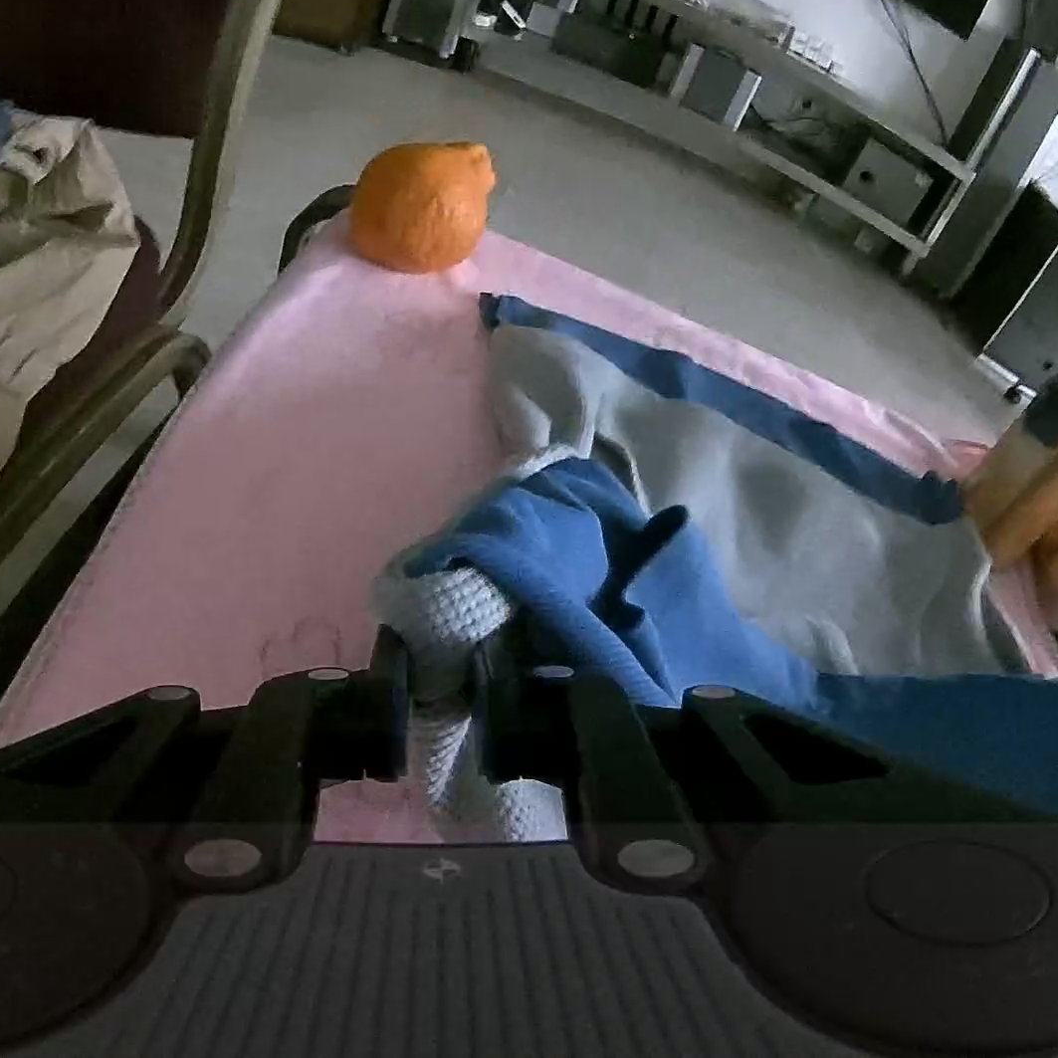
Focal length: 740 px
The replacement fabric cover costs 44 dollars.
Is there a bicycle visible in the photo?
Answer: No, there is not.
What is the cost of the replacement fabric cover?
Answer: The replacement fabric cover costs 44 dollars.
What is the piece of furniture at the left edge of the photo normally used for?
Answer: Sitting on.
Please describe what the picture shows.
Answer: A black gripper holds a piece of grey and blue fabric above a pink-covered surface, with an orange fruit at the far end and a chair to the left.
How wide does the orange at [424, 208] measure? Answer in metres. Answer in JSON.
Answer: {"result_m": 0.098}
